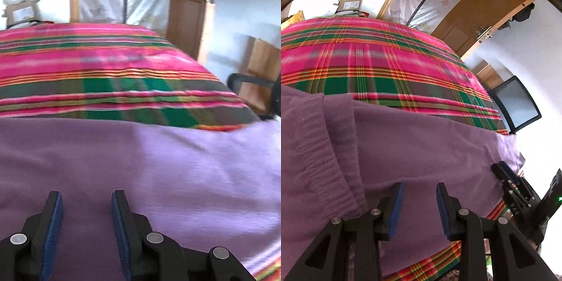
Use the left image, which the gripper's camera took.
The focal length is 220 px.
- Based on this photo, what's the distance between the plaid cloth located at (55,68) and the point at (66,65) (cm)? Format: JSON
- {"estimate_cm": 1.9}
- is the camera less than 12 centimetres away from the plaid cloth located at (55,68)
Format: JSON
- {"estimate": false}
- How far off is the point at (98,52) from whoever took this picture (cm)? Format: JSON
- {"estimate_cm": 36.2}
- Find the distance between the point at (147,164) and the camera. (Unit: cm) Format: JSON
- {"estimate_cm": 15.5}
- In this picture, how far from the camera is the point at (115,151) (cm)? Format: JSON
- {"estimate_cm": 15.9}
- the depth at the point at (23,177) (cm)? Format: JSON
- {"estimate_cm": 12.4}
